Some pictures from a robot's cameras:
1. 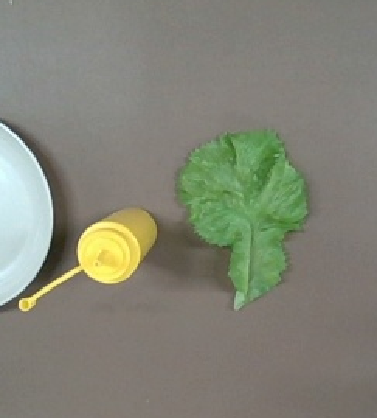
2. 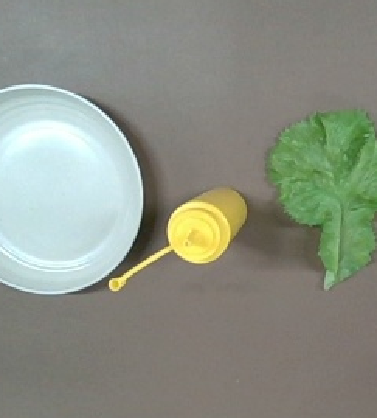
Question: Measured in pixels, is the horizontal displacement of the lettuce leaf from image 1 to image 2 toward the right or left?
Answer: Right

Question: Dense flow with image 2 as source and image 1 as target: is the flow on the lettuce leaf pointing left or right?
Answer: Left

